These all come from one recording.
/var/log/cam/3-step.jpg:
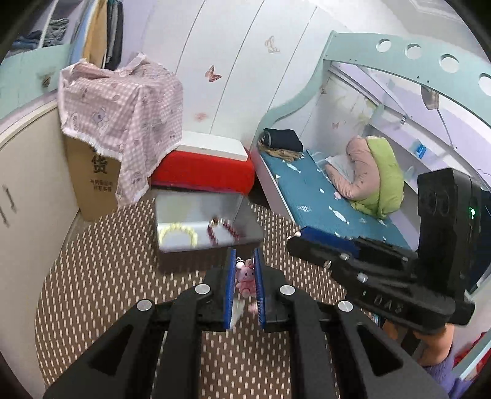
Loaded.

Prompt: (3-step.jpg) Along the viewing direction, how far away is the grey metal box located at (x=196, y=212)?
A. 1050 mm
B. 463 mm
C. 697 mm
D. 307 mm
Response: D. 307 mm

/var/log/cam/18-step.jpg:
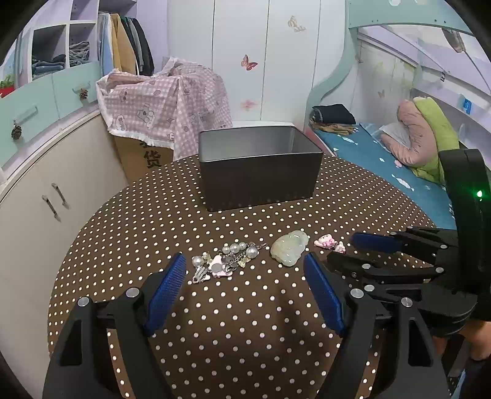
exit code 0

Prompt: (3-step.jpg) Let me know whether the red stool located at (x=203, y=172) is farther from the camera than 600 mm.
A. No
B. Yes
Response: B. Yes

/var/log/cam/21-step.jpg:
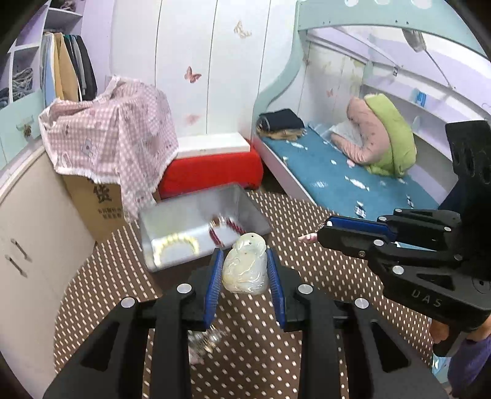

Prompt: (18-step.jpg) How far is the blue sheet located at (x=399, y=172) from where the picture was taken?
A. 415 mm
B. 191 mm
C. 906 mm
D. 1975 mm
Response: C. 906 mm

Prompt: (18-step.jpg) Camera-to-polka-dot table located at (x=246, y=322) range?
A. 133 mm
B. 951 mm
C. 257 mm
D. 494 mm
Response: A. 133 mm

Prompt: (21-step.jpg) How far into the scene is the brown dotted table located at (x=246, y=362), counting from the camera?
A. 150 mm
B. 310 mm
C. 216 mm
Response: A. 150 mm

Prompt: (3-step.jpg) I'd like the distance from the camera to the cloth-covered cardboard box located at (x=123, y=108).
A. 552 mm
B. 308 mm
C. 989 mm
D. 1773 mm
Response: A. 552 mm

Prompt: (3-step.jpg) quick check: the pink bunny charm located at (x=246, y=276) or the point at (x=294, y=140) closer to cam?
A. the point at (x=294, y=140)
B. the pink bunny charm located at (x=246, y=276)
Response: B. the pink bunny charm located at (x=246, y=276)

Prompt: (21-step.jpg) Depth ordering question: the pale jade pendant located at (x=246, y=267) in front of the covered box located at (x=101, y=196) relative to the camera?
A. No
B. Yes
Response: B. Yes

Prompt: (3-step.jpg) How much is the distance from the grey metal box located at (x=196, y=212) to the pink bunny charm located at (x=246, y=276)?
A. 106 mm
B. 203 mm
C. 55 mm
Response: B. 203 mm

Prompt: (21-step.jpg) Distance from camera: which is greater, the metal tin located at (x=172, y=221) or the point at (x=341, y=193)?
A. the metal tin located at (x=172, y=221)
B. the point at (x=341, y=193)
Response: B. the point at (x=341, y=193)

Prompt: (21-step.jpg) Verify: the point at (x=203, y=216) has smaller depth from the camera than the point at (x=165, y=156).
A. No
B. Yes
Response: B. Yes

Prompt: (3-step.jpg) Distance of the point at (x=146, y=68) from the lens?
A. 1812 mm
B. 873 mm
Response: B. 873 mm

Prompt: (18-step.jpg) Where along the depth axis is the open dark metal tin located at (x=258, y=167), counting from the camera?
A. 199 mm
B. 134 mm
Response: A. 199 mm

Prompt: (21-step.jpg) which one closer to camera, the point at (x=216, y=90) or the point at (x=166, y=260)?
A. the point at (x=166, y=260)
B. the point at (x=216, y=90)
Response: A. the point at (x=166, y=260)

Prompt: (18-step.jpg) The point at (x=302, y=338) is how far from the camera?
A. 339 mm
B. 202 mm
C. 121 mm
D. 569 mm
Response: C. 121 mm

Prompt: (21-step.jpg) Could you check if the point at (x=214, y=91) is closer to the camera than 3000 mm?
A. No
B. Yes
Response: B. Yes

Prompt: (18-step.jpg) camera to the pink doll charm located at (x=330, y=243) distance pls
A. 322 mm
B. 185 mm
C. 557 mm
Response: B. 185 mm

